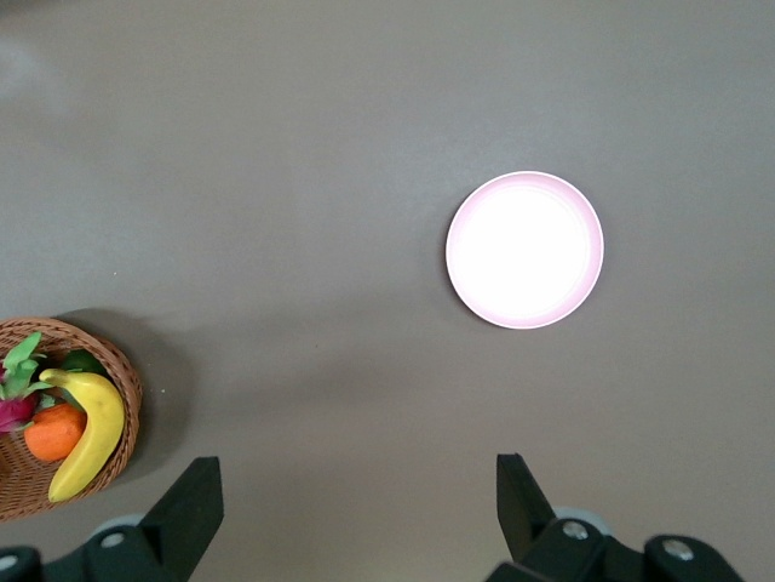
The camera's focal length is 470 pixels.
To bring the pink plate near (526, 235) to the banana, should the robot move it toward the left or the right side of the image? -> left
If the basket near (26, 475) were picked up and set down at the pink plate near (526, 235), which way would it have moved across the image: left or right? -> right
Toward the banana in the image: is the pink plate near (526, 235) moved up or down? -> down
